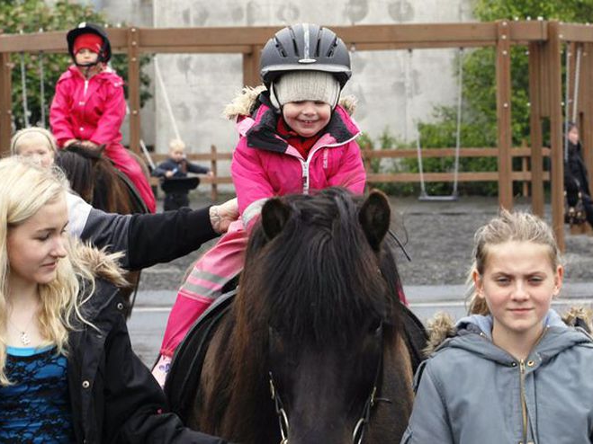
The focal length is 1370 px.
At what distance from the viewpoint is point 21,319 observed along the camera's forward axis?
4.30m

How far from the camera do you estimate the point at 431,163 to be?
29.6 meters

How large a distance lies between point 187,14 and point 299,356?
2748 centimetres

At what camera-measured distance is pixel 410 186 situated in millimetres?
28751

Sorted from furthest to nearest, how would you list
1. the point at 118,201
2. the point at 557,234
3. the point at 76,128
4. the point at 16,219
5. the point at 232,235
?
the point at 557,234 → the point at 76,128 → the point at 118,201 → the point at 232,235 → the point at 16,219

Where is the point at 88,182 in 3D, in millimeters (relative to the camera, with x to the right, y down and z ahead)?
(-1611, -310, 10630)

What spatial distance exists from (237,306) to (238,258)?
0.79m

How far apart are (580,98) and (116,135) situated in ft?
33.8

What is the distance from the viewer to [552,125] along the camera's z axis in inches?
769

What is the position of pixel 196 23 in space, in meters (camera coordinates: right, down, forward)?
(-2.28, -4.53, 31.36)

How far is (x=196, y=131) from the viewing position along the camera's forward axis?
3188 cm

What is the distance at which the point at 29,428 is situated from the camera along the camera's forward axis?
4249 mm

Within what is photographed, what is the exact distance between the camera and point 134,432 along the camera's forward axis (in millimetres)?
4438

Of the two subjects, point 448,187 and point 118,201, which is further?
point 448,187

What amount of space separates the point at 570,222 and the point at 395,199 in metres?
9.33

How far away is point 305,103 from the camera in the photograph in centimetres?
587

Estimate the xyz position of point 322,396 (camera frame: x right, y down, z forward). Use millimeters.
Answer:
(82, 552, 4333)

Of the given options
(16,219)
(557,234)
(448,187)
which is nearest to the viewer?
(16,219)

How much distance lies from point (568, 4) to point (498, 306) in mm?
27937

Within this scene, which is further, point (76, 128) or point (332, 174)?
point (76, 128)

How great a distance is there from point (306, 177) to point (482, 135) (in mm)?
24773

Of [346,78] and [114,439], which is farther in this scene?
[346,78]

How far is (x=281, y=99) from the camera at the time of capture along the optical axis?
5953 mm
